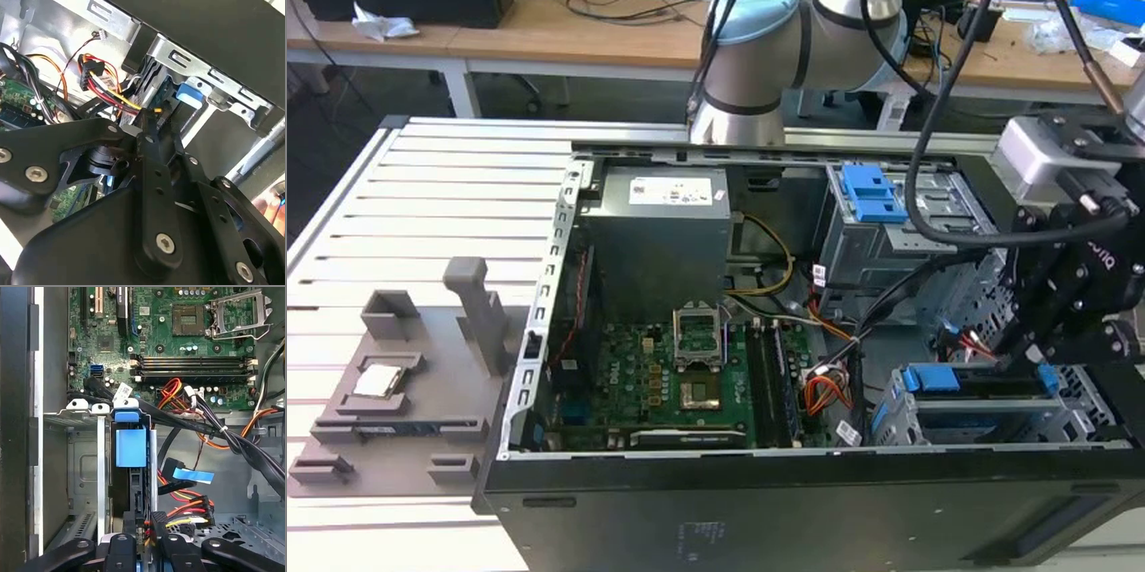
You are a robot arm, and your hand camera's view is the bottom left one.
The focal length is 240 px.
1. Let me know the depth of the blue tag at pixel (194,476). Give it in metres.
around 0.154 metres
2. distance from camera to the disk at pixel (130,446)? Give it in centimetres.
around 16.4 centimetres
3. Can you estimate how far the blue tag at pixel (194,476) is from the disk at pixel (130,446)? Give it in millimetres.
around 47 millimetres
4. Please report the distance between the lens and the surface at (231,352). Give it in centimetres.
around 31.6 centimetres
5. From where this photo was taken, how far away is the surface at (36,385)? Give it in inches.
around 6.0 inches
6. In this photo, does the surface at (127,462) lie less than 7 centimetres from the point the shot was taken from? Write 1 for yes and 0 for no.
0
